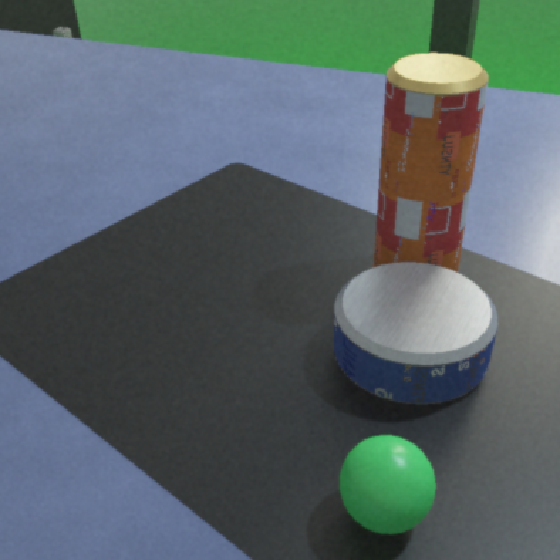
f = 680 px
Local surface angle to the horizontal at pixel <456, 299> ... 0°
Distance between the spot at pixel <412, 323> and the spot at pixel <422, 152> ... 0.09 m
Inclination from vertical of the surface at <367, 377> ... 0°
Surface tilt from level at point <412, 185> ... 90°
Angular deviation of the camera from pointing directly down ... 54°
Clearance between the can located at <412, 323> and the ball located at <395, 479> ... 0.04 m
